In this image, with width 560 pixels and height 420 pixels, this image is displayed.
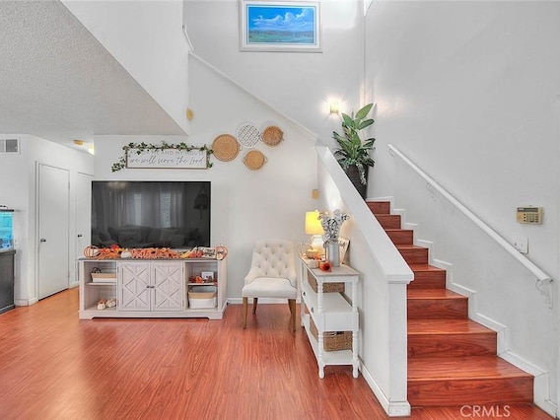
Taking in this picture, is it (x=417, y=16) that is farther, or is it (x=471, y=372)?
(x=417, y=16)

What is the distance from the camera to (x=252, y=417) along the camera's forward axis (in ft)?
6.64

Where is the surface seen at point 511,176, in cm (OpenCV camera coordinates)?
(173, -25, 241)

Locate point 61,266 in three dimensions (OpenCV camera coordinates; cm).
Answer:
(-362, 94, 501)

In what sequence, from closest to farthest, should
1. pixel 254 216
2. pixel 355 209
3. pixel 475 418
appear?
pixel 475 418
pixel 355 209
pixel 254 216

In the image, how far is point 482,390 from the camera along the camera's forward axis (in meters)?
2.18

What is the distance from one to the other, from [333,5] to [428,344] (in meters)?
5.27

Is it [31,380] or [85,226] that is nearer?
[31,380]

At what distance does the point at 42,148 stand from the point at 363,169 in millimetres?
4853

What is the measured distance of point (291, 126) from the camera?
15.1 feet

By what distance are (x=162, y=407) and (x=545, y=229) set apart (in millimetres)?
2843

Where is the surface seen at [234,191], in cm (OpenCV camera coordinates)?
(-68, -27, 455)

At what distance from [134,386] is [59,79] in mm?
2525

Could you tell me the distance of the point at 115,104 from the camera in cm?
315

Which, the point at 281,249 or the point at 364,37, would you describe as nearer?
the point at 281,249

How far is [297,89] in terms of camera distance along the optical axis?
16.9ft

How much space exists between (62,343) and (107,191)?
189 centimetres

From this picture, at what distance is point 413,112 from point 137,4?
309 cm

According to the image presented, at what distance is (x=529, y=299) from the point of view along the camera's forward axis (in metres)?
2.24

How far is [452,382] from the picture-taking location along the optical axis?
2175mm

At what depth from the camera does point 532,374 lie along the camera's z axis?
2.19 metres

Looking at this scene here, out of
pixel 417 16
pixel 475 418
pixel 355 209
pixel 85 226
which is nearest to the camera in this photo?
pixel 475 418

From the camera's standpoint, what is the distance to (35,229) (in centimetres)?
443
